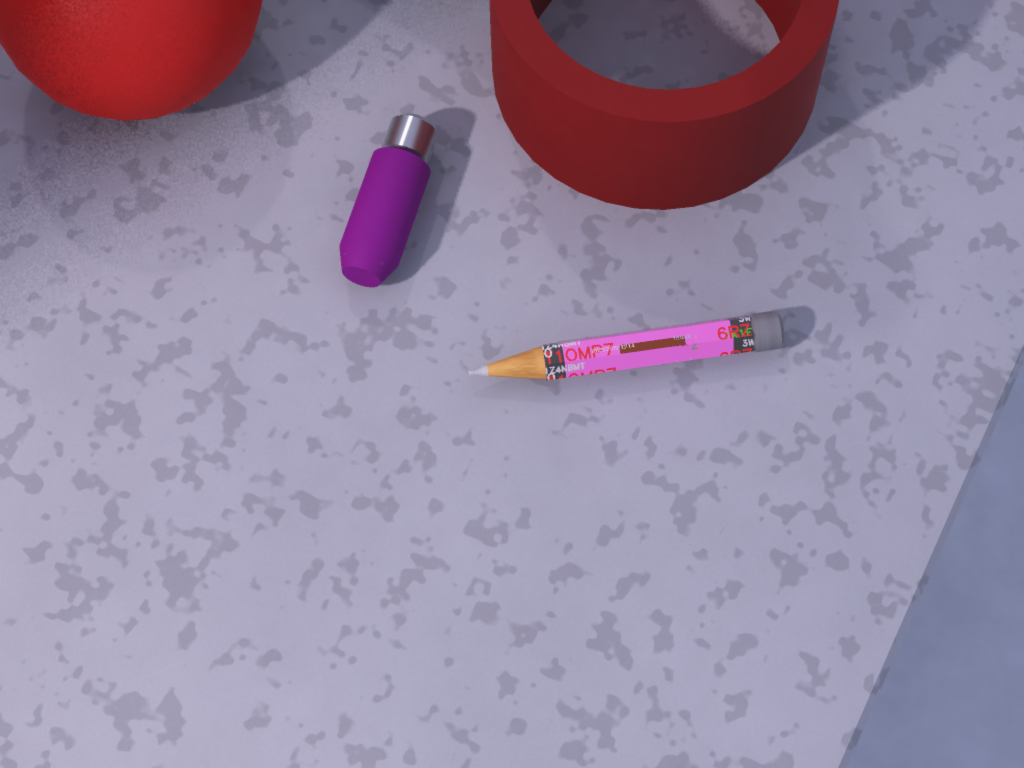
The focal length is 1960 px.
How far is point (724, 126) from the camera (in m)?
0.52
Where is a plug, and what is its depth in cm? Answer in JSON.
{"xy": [388, 201], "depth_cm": 54.0}
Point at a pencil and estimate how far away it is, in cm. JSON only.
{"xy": [643, 348], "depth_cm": 52.9}
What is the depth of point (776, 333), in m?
0.53
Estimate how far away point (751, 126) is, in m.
0.53
